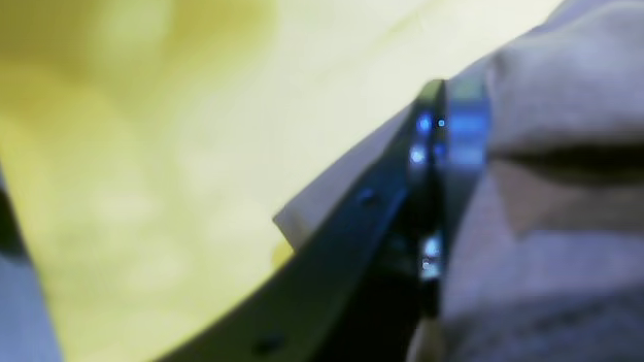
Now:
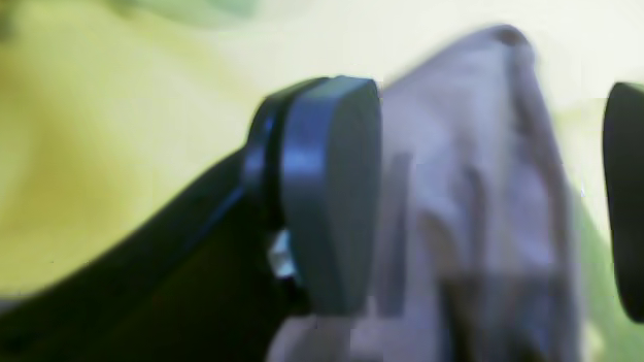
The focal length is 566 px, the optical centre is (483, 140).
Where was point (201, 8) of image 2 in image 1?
out of view
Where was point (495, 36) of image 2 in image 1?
moved
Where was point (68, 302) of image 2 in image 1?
on the gripper
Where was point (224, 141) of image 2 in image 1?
out of view
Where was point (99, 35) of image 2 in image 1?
out of view
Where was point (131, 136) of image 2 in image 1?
out of view
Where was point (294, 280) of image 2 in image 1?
on the gripper
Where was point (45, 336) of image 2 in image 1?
on the gripper
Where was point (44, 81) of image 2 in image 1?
out of view
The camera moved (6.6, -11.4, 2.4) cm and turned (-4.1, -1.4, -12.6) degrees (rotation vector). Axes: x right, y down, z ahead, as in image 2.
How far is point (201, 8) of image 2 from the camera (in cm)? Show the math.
Match in image 1: out of view, so can't triangulate
Depth ≈ 23.5 cm
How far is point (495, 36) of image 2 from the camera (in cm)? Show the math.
Match in image 1: it moved, so can't triangulate
Depth ≈ 21.7 cm
